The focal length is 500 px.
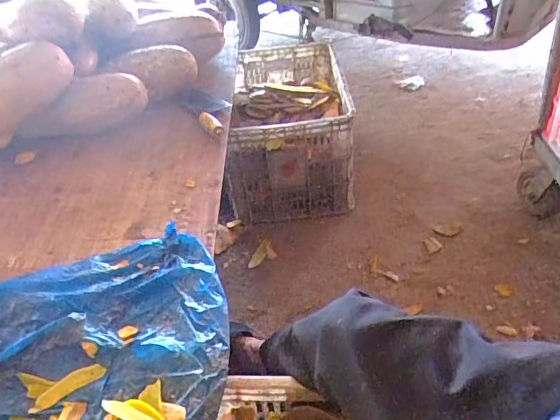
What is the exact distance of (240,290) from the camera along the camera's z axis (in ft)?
3.85

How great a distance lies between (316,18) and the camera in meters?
2.26

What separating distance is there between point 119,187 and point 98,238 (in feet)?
0.42

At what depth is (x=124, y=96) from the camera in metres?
1.03

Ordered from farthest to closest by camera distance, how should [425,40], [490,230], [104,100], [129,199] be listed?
[425,40], [490,230], [104,100], [129,199]

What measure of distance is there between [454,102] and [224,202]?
1033 millimetres

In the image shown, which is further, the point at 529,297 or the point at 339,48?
the point at 339,48

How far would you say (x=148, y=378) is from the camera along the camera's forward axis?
1.986 feet

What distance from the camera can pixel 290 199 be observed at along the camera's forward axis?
136.1 centimetres

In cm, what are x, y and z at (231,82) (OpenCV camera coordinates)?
(-12.8, -33.7, 131.2)

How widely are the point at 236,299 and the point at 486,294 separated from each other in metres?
0.57

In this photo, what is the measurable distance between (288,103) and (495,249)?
25.16 inches

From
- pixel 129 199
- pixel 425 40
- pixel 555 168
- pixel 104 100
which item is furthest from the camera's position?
pixel 425 40

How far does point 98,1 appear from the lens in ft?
4.42

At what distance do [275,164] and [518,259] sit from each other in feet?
2.06

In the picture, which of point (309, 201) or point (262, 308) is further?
point (309, 201)

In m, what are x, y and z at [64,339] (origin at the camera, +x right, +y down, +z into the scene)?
(-0.278, 0.167, 0.642)

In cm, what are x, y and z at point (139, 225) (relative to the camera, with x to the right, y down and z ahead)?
(-23.7, 2.6, 84.1)

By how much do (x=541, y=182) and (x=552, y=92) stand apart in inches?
8.79

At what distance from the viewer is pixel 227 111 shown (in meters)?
1.12

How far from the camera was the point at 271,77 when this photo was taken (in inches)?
70.47

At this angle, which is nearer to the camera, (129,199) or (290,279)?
(129,199)

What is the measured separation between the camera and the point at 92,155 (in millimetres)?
1037
